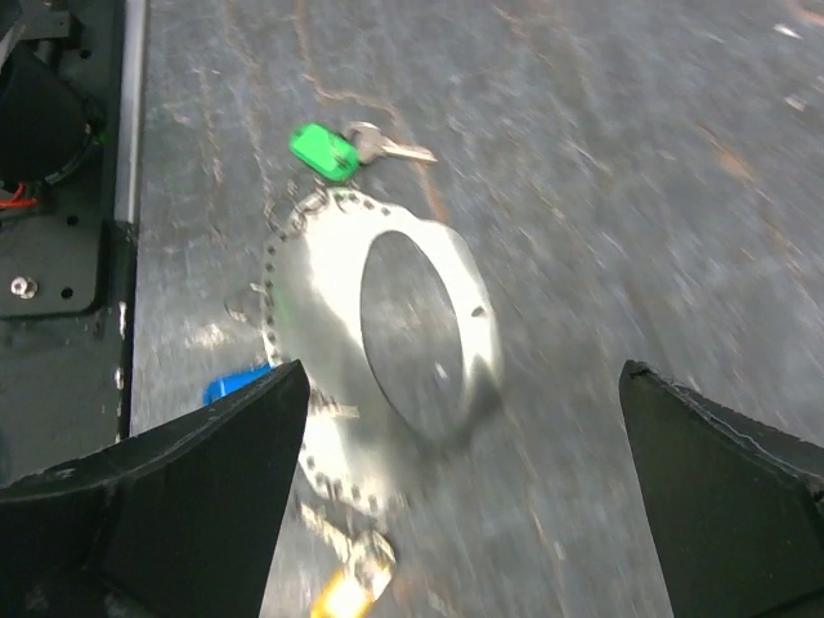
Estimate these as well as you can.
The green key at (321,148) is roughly 2 cm across.
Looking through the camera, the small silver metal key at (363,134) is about 31 cm away.
